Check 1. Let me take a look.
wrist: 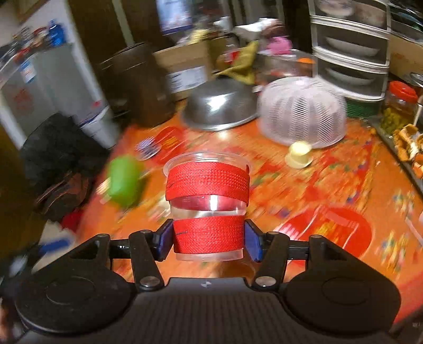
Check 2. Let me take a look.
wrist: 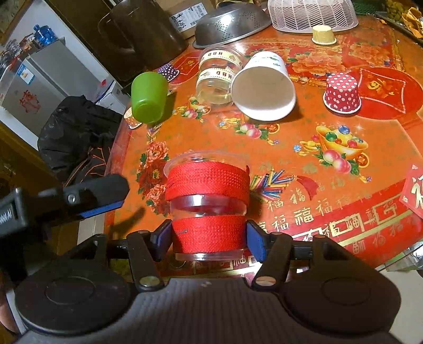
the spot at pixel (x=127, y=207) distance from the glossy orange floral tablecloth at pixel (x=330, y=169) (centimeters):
26
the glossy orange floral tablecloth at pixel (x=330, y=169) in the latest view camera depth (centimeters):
16
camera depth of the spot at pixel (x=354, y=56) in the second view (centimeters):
21
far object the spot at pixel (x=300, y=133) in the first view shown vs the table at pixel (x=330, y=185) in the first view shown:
spot at pixel (x=300, y=133) in the first view shown
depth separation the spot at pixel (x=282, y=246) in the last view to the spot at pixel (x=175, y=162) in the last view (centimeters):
6
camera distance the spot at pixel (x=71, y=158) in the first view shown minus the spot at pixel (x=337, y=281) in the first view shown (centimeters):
89
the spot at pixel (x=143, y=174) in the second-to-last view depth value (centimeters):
44
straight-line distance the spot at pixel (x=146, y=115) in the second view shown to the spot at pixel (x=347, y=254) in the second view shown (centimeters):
33
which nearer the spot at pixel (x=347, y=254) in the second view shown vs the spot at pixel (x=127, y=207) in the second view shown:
spot at pixel (x=347, y=254) in the second view shown
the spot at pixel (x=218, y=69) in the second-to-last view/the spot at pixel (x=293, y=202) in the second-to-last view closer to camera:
spot at pixel (x=293, y=202) in the second-to-last view
